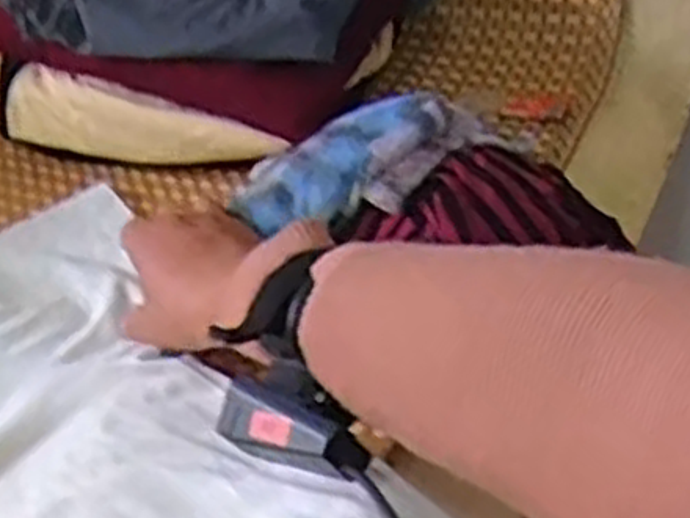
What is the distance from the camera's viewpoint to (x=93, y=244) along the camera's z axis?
27.79 inches

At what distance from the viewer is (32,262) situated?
0.700 m

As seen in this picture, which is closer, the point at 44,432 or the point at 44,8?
the point at 44,432

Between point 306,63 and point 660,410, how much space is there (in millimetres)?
429

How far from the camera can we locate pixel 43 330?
64.5cm

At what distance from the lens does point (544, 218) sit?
61.9cm

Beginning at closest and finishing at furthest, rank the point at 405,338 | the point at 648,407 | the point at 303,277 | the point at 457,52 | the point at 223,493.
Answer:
the point at 648,407 → the point at 405,338 → the point at 303,277 → the point at 223,493 → the point at 457,52

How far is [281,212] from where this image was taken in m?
0.625

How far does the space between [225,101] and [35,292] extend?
0.174m

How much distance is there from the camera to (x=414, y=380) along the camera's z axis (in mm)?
389

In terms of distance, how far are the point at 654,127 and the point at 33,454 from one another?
1.527ft

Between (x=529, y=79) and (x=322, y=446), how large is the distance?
439 millimetres

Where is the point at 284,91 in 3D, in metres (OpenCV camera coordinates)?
(-0.038, -0.106, 0.683)

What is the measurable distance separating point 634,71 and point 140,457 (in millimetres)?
455

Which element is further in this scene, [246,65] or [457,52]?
[457,52]

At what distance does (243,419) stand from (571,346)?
194mm

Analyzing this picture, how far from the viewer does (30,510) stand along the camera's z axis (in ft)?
1.760

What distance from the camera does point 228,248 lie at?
1.836 ft

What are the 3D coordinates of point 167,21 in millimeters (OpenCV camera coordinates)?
(-117, -156, 703)

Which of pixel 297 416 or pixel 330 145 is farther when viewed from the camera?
pixel 330 145

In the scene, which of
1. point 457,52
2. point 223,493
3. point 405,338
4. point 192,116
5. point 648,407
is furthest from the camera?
point 457,52

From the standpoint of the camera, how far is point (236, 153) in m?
0.737

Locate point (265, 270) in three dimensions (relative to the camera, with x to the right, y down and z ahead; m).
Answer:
(-0.036, 0.005, 0.495)
